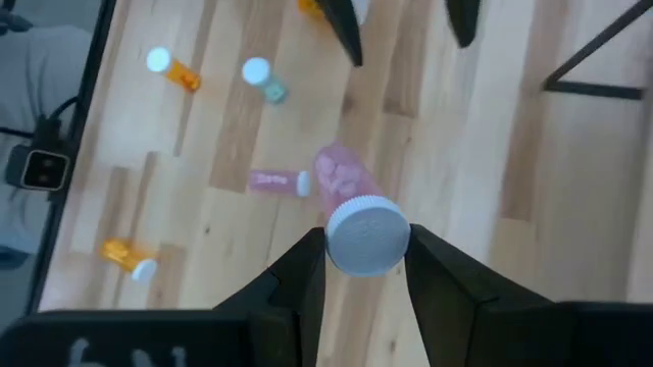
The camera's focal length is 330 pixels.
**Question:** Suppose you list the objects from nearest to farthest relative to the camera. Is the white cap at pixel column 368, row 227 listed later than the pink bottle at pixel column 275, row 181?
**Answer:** no

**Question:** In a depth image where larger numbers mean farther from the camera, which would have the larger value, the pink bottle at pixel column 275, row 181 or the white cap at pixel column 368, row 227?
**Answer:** the pink bottle

